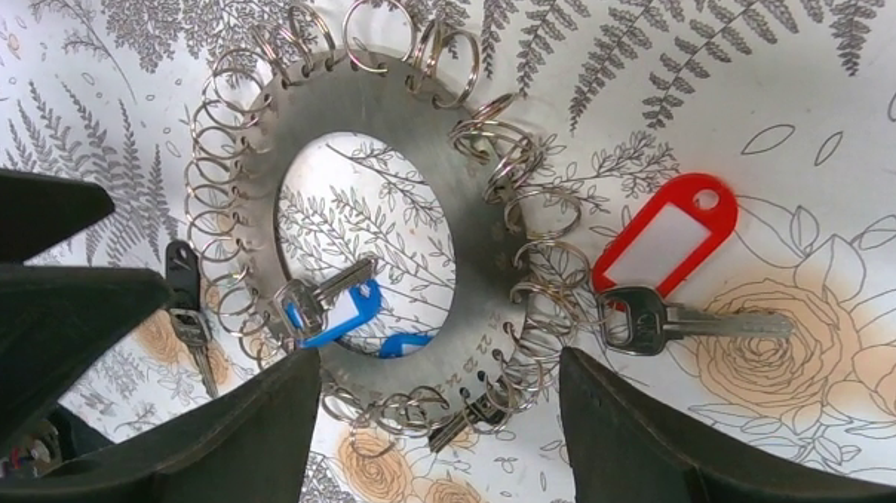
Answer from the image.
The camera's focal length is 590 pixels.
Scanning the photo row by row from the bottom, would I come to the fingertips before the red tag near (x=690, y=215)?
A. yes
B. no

A

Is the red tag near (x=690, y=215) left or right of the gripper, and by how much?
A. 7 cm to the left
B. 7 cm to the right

B

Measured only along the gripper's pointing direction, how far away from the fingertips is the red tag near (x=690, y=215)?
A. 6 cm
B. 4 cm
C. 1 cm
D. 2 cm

B

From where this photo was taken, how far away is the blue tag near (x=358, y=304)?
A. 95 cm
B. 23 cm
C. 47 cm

B

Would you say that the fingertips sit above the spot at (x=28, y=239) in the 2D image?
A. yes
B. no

B

